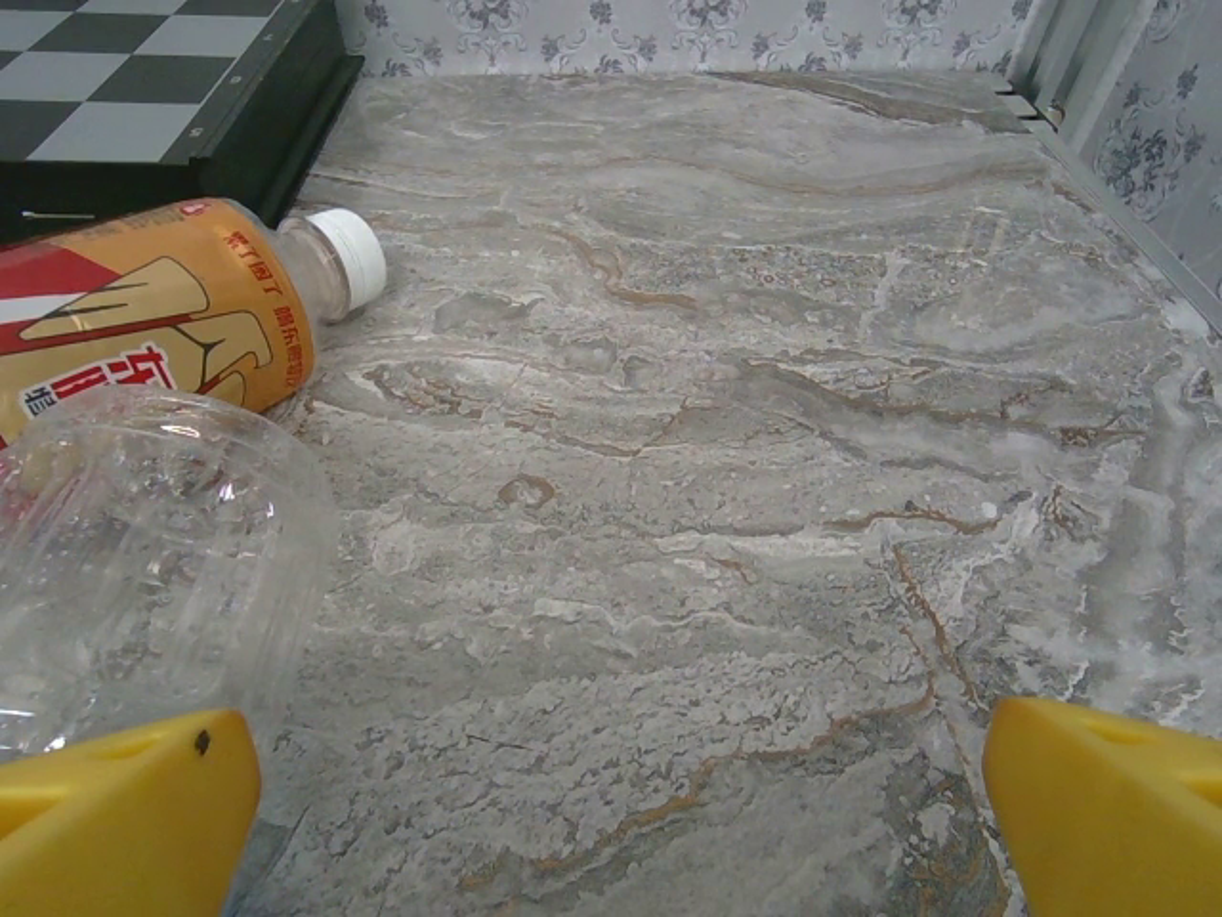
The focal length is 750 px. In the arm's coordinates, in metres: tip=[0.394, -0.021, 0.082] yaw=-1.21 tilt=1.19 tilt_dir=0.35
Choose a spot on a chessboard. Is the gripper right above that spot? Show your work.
Chessboard: pixel (153, 85)
Going straight down, the gripper lands at: (616, 878)
Gap right in the picture ≈ -0.163 m
Gap up in the picture ≈ 0.244 m
Picture right, in the arm's axes = (cos(yaw), sin(yaw)) = (cos(-1.21), sin(-1.21)) = (0.353, -0.936)
Picture up, in the arm's axes = (-sin(yaw), cos(yaw)) = (0.936, 0.353)
Move = gap right × picture right + gap up × picture up = -0.163 × (0.353, -0.936) + 0.244 × (0.936, 0.353) = (0.171, 0.239) m
Target = tip + move = (0.394, -0.021) + (0.171, 0.239) = (0.565, 0.218) m
Length of the move = √(0.171² + 0.239²) = 0.294 m
Lined up (within 0.02 m)? 0.294 ≥ 0.02, so no
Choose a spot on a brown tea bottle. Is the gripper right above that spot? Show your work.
Brown tea bottle: pixel (163, 316)
Going straight down, the gripper lands at: (616, 878)
Gap right in the picture ≈ -0.103 m
Gap up in the picture ≈ 0.105 m
Picture right, in the arm's axes = (cos(yaw), sin(yaw)) = (cos(-1.21), sin(-1.21)) = (0.353, -0.936)
Picture up, in the arm's axes = (-sin(yaw), cos(yaw)) = (0.936, 0.353)
Move = gap right × picture right + gap up × picture up = -0.103 × (0.353, -0.936) + 0.105 × (0.936, 0.353) = (0.062, 0.133) m
Target = tip + move = (0.394, -0.021) + (0.062, 0.133) = (0.456, 0.112) m
Length of the move = √(0.062² + 0.133²) = 0.147 m
Lined up (within 0.02 m)? 0.147 ≥ 0.02, so no
